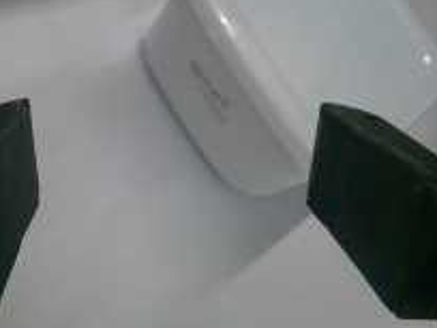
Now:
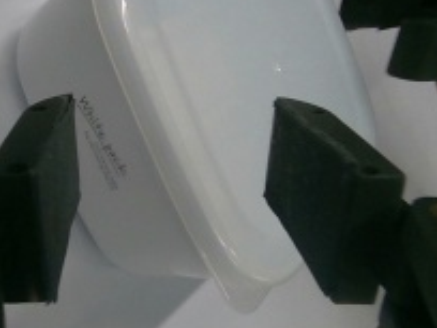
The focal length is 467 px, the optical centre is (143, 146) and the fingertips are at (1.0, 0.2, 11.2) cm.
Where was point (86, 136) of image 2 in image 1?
[198, 88]
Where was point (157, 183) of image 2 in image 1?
[251, 106]
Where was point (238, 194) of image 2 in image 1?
[312, 106]
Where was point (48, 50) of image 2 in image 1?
[166, 40]
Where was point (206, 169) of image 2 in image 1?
[283, 90]
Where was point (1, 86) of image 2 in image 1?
[138, 74]
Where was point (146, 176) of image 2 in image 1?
[245, 106]
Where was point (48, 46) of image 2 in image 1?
[166, 37]
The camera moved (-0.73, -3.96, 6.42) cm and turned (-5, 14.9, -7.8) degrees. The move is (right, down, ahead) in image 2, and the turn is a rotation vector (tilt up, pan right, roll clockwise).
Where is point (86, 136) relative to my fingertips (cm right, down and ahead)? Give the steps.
Same point in image 1: (198, 88)
Lens distortion: small
Without the rotation = (198, 88) rotated by (5, -14.9, 7.8) degrees = (86, 46)
Parallax in y = 46 - 136 = -90 px
Pixels from centre = 46 - 146 = -100 px
Depth = (focal length * move down - pixels from centre * move ahead) / parallax = (467 * (-3.96) - (-100) * 6.42) / (-90) = (-1849.32 - (-642)) / (-90) = -1207.32 / (-90) = 13.4 cm
Right of the camera = (x - centre x) * depth / focal length = (86 - 143) * 13.4 / 467 = -1.6 cm
Down from the camera = (y - centre y) * depth / focal length = (136 - 146) * 13.4 / 467 = -0.3 cm
Offset = (right, down, depth) - fingertips = (-1.6, -0.3, 13.4) - (1.0, 0.2, 11.2) = (-2.6, -0.5, 2.2) cm
Between the fingers? no
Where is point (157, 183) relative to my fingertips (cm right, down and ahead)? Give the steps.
Same point in image 1: (251, 106)
Lens distortion: small
Without the rotation = (251, 106) rotated by (5, -14.9, 7.8) degrees = (136, 73)
Parallax in y = 73 - 183 = -110 px
Pixels from centre = 73 - 146 = -73 px
Depth = (focal length * move down - pixels from centre * move ahead) / parallax = (467 * (-3.96) - (-73) * 6.42) / (-110) = (-1849.32 - (-468.66)) / (-110) = -1380.66 / (-110) = 12.6 cm
Right of the camera = (x - centre x) * depth / focal length = (157 - 143) * 12.6 / 467 = 0.4 cm
Down from the camera = (y - centre y) * depth / focal length = (183 - 146) * 12.6 / 467 = 1.0 cm
Offset = (right, down, depth) - fingertips = (0.4, 1.0, 12.6) - (1.0, 0.2, 11.2) = (-0.6, 0.8, 1.4) cm
Between the fingers? maybe
